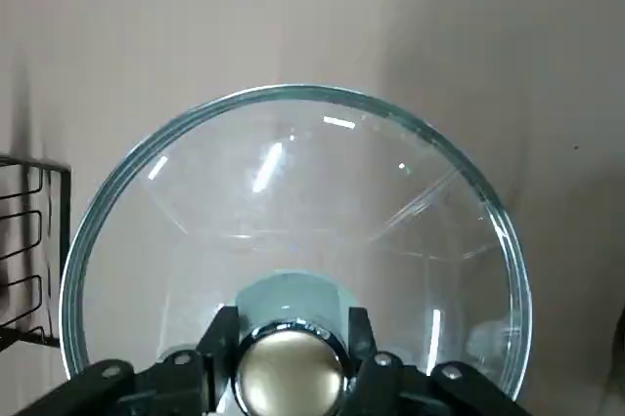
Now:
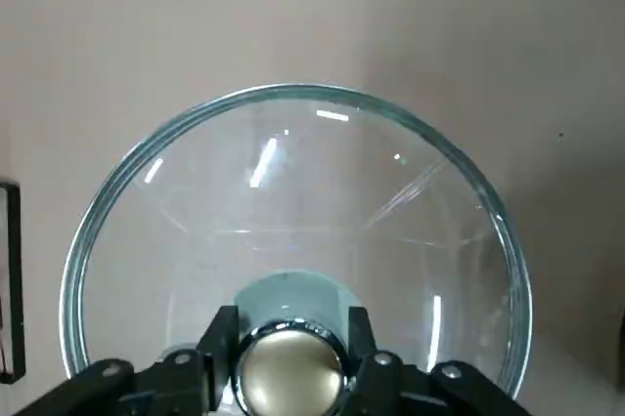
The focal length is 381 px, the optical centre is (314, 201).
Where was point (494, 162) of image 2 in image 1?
[512, 170]
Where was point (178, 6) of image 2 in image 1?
[226, 10]
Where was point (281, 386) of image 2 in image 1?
moved
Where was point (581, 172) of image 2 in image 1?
[592, 183]
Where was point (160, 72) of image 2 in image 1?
[207, 71]
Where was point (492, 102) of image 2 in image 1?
[514, 114]
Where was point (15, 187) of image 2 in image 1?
[66, 171]
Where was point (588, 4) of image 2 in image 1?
[612, 27]
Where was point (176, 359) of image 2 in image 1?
on the gripper
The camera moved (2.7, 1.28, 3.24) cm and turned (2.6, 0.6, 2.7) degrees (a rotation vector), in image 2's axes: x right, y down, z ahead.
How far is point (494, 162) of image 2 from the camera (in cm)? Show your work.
In image 1: (512, 170)
Lens distortion: small
With the camera's turn undone = (512, 170) rotated by (-2.6, -0.6, -2.7) degrees = (505, 178)
Parallax in y = 178 - 162 = 16 px
Pixels from centre = 178 - 201 = -23 px
Depth = (focal length · move down - pixels from centre · move ahead) / parallax = (381 · 1.28 - (-23) · 3.24) / 16 = (487.68 - (-74.52)) / 16 = 562.2 / 16 = 35.1 cm
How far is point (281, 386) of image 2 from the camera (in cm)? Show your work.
In image 1: it moved, so can't triangulate
Estimated depth ≈ 12.8 cm
